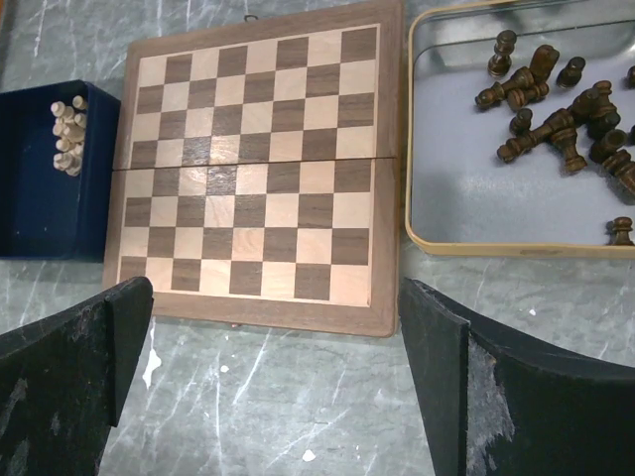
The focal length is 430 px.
Where along the depth axis is the surface at [192, 278], counting from the camera?
Answer:
Around 39.3 cm
Where along the depth axis is the surface at [611, 70], counting from the camera?
Answer:
Around 34.1 cm
Where along the depth axis is the surface at [8, 328], counting from the camera?
Answer:
Around 48.2 cm
Where along the depth axis is the surface at [318, 103], counting from the camera?
Answer:
Around 37.9 cm
Where along the depth axis is the surface at [235, 239], counting from the camera?
Answer:
Around 38.5 cm
